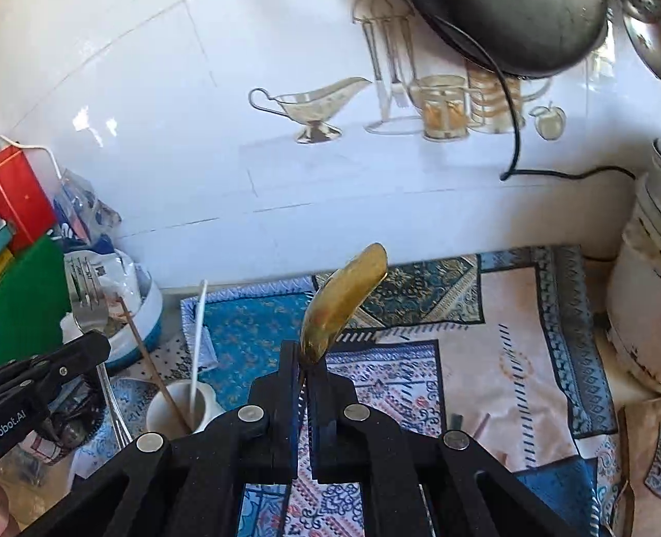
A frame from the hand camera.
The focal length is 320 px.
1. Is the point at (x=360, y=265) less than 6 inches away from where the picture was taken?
Yes
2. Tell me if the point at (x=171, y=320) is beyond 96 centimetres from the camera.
No
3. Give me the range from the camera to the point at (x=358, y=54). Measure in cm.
27.2 centimetres
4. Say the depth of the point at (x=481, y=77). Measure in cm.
26.8 centimetres
